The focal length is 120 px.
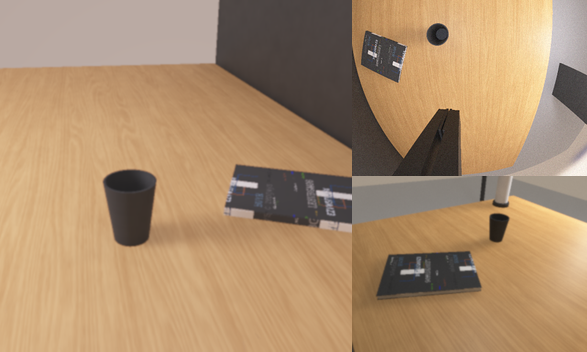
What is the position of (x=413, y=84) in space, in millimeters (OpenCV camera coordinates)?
(-247, -13, 468)

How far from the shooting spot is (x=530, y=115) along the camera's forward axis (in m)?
0.620

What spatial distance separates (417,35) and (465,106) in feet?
1.219

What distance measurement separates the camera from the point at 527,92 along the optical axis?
54.1cm

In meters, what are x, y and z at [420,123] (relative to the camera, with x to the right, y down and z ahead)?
(-0.267, 0.192, 0.572)

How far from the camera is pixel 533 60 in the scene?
1.516 feet

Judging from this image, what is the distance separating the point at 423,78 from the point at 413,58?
0.091 metres

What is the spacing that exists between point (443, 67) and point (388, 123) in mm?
516

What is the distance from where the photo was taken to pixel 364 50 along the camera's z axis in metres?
0.357

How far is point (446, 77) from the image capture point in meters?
0.467

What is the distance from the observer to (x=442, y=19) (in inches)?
14.19

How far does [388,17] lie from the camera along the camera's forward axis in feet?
1.071

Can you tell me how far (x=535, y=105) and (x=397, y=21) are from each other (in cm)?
80.1

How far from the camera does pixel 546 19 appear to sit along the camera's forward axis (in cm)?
37.2

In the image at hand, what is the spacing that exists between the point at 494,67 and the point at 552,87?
1765mm

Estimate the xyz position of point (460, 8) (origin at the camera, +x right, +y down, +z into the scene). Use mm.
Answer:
(-37, -284, 348)

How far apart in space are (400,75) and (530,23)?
1.969 ft

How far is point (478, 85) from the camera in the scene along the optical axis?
1.631 feet
